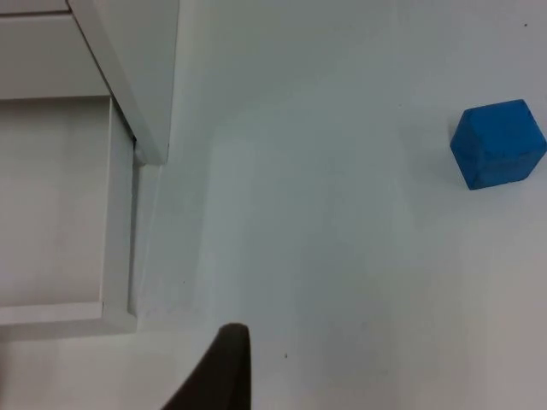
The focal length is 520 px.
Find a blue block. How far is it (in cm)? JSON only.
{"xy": [497, 143], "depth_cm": 40.4}
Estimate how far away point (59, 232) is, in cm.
44.7
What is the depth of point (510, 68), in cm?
50.2
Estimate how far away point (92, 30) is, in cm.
33.2
